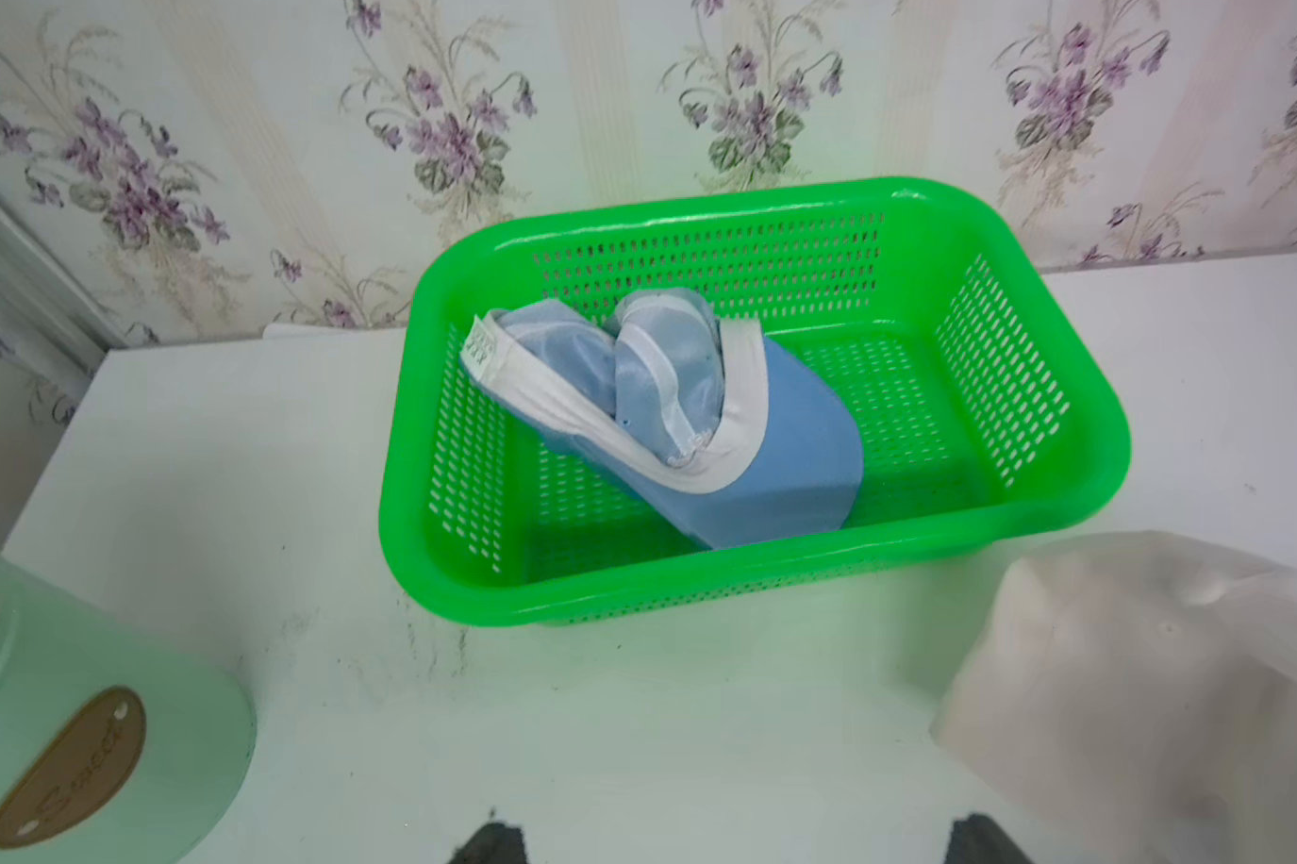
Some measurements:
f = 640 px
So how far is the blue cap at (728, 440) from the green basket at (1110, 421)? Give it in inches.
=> 8.6
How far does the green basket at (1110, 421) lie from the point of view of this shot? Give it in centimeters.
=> 32.6
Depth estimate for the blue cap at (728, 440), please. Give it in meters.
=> 0.418
